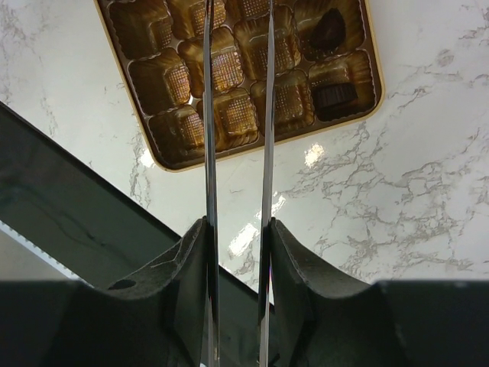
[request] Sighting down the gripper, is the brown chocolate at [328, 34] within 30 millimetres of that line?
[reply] no
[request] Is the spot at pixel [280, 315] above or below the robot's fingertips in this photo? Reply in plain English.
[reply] The spot at pixel [280, 315] appears below the robot's fingertips in the photo.
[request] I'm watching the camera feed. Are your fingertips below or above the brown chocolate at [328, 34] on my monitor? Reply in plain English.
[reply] In the picture, the fingertips are below the brown chocolate at [328, 34].
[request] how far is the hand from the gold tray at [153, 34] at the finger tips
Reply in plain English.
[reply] Distance is 192 millimetres.
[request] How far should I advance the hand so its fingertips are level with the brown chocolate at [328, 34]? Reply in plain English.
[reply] The brown chocolate at [328, 34] is 147 millimetres ahead.
